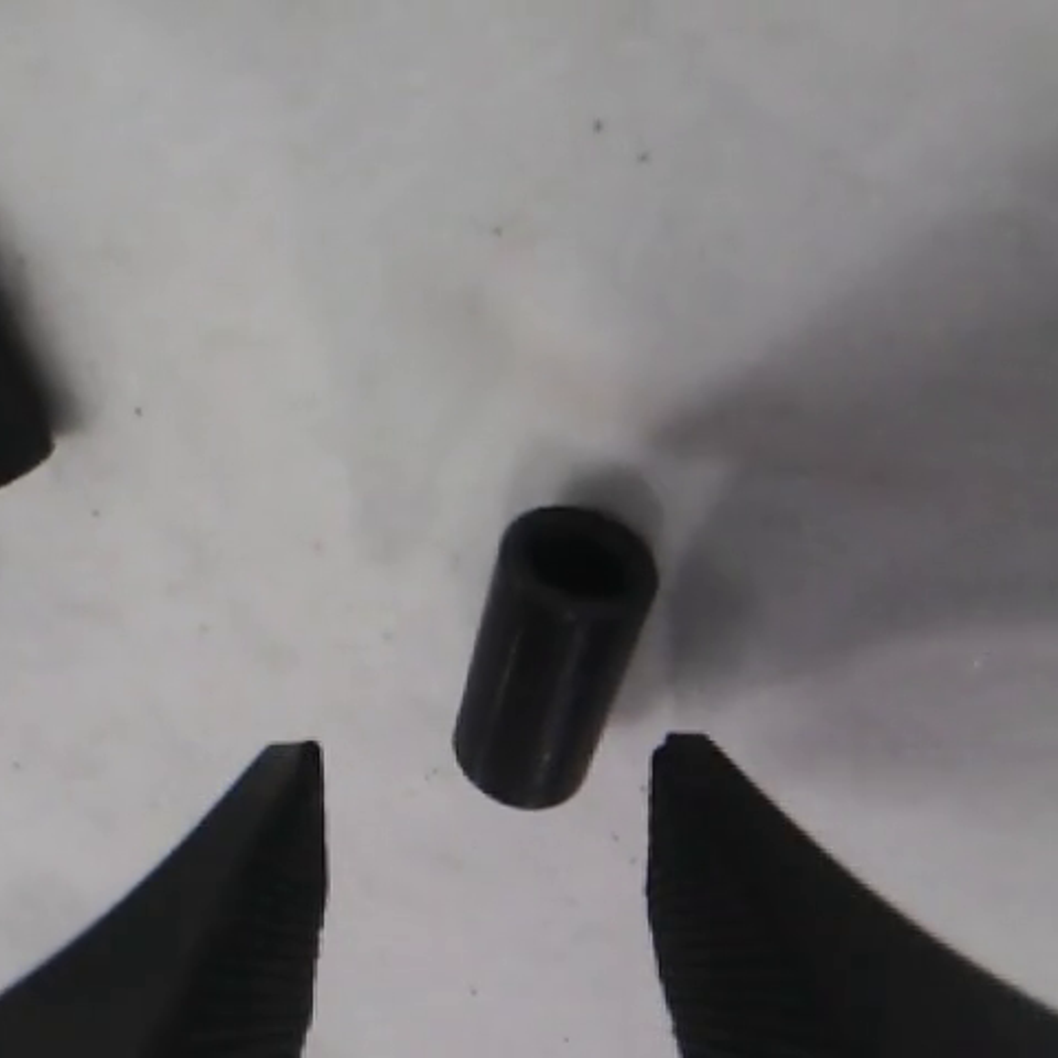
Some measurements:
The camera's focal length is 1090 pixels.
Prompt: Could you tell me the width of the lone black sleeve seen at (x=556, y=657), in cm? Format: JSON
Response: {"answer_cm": 1.7}

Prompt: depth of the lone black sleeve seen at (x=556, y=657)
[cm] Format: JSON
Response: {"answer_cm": 11.9}

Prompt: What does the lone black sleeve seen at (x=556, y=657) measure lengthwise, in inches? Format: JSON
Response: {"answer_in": 1.4}

